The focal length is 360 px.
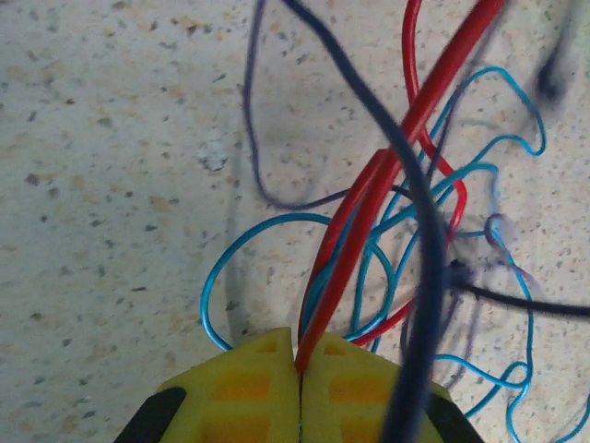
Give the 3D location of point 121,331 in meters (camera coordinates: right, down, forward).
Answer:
(-0.042, 0.027, 0.086)

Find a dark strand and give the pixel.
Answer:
(426, 278)

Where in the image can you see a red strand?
[352,250]

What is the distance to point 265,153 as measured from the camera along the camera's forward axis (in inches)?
3.97

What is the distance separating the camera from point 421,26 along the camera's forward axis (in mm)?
126

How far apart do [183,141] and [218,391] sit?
0.193 ft

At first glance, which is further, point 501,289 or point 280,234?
point 501,289

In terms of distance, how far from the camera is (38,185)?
0.254 feet

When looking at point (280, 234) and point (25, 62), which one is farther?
point (280, 234)

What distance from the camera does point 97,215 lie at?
83 millimetres

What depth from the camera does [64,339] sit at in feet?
0.26

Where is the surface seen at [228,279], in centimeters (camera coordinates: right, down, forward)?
(-1.8, 1.6, 9.7)

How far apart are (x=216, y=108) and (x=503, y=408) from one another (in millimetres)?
166

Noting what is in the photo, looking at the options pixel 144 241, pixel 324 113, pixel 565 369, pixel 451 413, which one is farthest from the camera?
pixel 565 369

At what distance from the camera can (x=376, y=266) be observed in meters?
0.12

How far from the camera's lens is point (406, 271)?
0.12 meters

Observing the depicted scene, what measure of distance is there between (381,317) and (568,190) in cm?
12.3

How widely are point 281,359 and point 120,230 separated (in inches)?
1.90

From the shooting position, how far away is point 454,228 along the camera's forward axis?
135 mm
